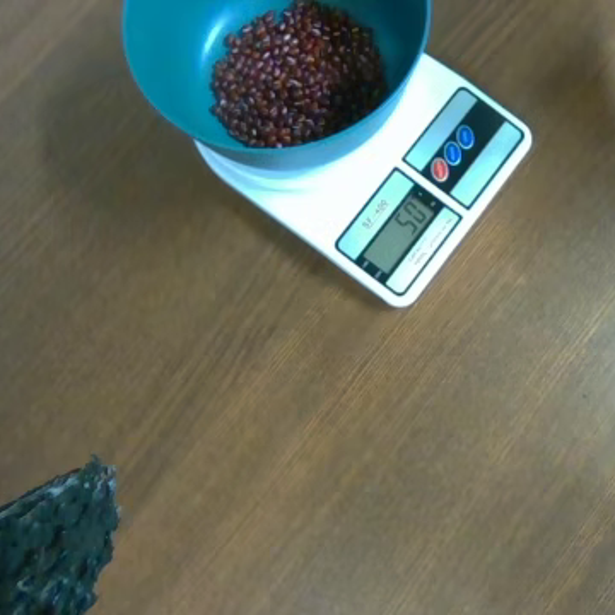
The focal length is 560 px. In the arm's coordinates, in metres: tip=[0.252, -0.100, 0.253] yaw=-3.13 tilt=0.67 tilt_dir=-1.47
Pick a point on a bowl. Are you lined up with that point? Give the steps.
Bowl: at (176, 31)
Going straight down, the gripper lands at: (405, 446)
Error right in the image ≈ -0.138 m
Error up in the image ≈ 0.245 m
Image right, in the arm's axes = (cos(yaw), sin(yaw)) = (cos(-3.13), sin(-3.13)) = (-1.000, -0.012)
Image up, in the arm's axes = (-sin(yaw), cos(yaw)) = (0.012, -1.000)
Move = error right × image right + error up × image up = -0.138 × (-1.000, -0.012) + 0.245 × (0.012, -1.000) = (0.141, -0.243) m
Goal = tip + move = (0.252, -0.100) + (0.141, -0.243) = (0.393, -0.343) m
Length of the move = √(0.141² + (-0.243)²) = 0.281 m
Lined up (within 0.02 m)? 0.281 ≥ 0.02, so no
